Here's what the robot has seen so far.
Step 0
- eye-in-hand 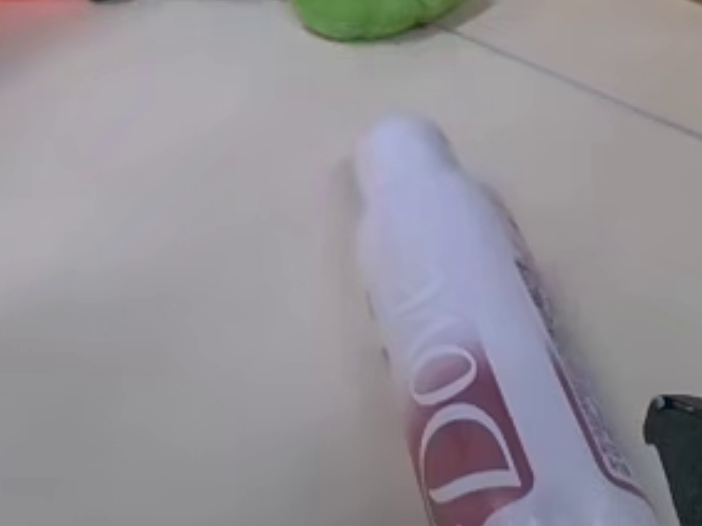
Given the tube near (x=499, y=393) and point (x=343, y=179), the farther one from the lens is point (x=343, y=179).
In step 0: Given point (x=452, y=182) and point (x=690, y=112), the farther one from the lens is point (x=690, y=112).
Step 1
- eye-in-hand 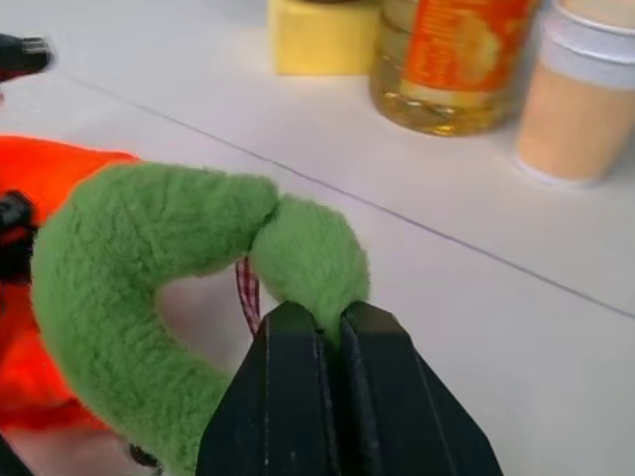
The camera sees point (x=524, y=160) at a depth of 366 millimeters.
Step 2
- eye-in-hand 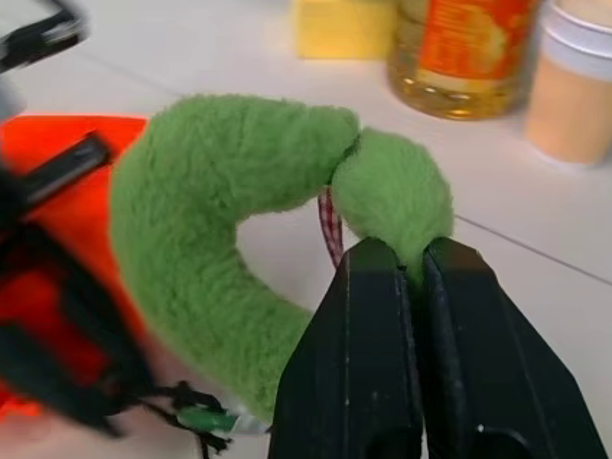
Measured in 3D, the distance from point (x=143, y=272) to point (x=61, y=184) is 123 millimeters.
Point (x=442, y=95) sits 388 millimeters from the camera.
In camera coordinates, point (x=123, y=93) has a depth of 408 millimeters.
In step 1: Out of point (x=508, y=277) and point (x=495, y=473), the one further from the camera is point (x=508, y=277).
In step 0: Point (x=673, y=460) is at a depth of 101 millimeters.
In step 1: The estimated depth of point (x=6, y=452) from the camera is 146 millimeters.
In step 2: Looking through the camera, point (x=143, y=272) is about 102 millimeters away.
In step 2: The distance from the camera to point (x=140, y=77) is 425 millimeters.
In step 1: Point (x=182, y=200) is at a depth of 102 millimeters.
